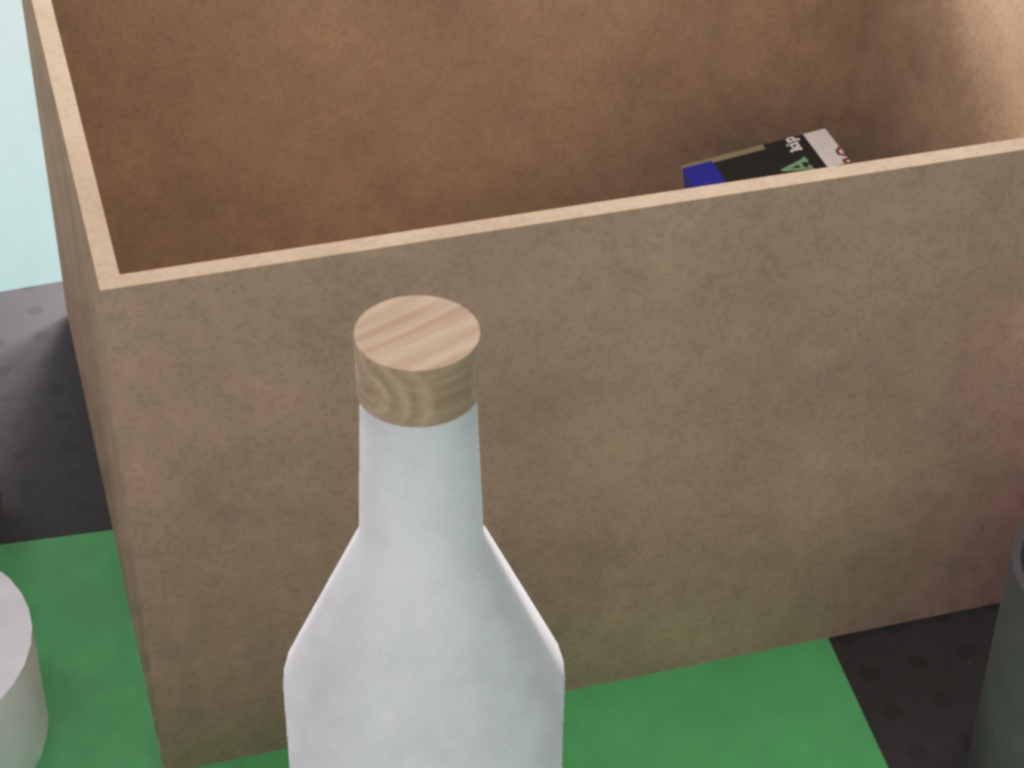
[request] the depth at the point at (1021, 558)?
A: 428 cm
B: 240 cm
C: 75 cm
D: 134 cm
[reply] C
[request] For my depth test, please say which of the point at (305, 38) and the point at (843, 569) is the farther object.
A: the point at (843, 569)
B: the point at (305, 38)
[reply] B
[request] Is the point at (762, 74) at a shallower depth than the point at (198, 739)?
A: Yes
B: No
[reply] B
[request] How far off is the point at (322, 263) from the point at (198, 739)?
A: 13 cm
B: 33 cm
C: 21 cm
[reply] C
